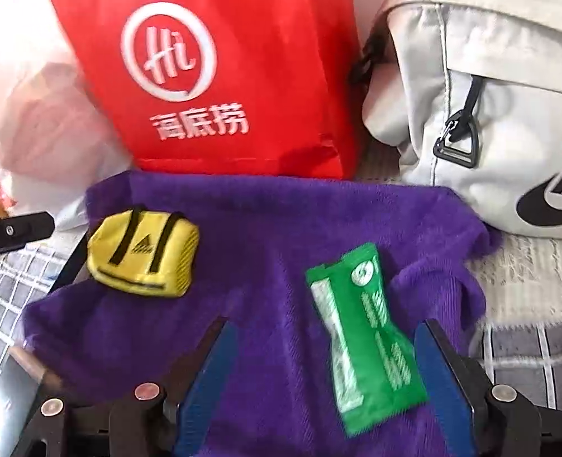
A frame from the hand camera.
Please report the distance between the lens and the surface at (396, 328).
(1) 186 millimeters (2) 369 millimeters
(1)
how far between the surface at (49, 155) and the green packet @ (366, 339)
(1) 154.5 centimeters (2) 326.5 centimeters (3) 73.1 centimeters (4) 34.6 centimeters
(4)
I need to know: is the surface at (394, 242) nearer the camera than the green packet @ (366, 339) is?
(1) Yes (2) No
(2)
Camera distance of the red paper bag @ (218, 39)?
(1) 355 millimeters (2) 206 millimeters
(2)
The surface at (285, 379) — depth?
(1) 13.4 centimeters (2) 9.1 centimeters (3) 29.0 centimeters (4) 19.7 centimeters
(4)
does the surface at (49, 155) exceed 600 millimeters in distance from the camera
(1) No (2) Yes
(1)
